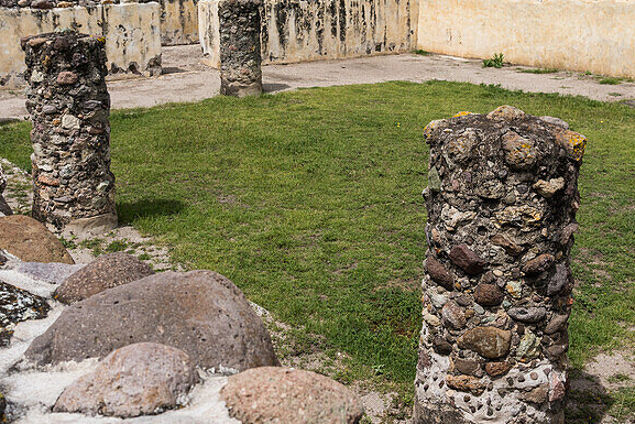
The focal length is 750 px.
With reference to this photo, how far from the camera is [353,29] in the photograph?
19.5m

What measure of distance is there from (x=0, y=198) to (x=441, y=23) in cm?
1548

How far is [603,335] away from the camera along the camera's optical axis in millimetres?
5899

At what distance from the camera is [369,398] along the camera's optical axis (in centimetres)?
523

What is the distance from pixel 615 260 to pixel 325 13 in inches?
521

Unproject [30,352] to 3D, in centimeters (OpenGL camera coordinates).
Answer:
(-135, -65, -373)

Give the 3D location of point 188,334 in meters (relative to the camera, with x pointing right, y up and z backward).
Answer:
(-0.63, -0.60, -3.86)

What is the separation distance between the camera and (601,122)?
1244 centimetres

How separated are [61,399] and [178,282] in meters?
1.06

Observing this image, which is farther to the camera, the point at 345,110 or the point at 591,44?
the point at 591,44

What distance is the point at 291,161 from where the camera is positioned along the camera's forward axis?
34.6ft

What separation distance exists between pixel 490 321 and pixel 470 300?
159 millimetres

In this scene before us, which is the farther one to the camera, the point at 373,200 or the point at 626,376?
the point at 373,200

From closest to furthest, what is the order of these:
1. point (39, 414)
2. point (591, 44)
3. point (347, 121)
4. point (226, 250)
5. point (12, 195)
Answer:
point (39, 414)
point (226, 250)
point (12, 195)
point (347, 121)
point (591, 44)

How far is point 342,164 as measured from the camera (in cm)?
1034

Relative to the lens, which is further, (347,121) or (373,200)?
(347,121)

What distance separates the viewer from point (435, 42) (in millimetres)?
20339

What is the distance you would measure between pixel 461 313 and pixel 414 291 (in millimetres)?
2382

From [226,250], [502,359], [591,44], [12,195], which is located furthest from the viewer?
[591,44]

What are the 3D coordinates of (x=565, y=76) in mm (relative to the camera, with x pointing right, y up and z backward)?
(5756, 3134, -16824)

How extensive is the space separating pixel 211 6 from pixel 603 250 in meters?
13.1

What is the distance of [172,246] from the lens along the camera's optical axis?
784 cm

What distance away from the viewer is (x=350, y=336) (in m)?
5.95
